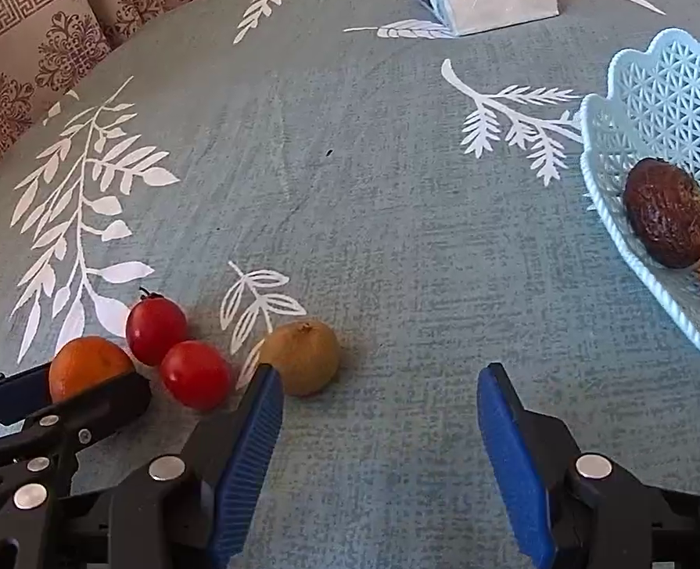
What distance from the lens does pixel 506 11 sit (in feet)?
0.985

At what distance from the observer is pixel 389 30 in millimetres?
349

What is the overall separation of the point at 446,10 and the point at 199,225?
0.228 meters

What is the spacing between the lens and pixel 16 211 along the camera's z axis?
335 mm

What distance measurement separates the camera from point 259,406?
10.1 cm

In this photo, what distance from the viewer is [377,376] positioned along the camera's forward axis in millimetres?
166

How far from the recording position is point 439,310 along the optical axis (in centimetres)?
17.7

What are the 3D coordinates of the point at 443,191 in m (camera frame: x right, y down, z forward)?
(0.043, -0.043, 0.217)

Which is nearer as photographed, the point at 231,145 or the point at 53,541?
the point at 53,541

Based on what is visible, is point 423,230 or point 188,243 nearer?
point 423,230

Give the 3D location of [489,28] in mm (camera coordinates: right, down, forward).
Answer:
(103, -190, 312)

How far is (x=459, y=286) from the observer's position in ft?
0.594

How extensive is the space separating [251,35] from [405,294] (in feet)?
1.222

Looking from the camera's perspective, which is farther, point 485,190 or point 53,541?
point 485,190

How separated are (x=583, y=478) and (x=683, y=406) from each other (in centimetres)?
8.5

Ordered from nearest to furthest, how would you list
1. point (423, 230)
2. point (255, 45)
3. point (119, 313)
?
1. point (423, 230)
2. point (119, 313)
3. point (255, 45)

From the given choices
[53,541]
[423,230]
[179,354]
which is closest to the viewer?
[53,541]

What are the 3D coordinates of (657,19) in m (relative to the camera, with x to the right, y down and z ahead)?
(0.236, -0.202, 0.273)

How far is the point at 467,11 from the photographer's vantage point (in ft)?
0.986

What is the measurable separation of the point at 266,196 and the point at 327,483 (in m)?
0.159

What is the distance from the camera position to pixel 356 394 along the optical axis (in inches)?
6.48

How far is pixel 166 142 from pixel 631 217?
0.310 meters

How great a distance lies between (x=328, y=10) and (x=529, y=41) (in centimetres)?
22.1
